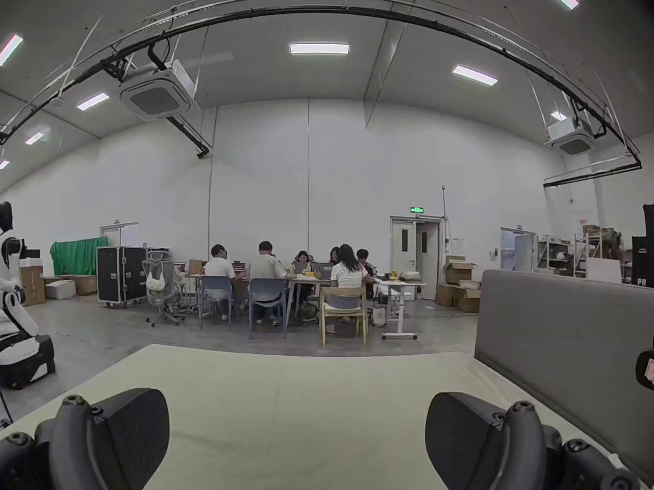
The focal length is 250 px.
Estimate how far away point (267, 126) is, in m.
5.75
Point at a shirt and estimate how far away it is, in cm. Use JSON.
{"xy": [347, 279], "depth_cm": 295.2}
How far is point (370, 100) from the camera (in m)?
4.99
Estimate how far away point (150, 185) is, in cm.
603.3
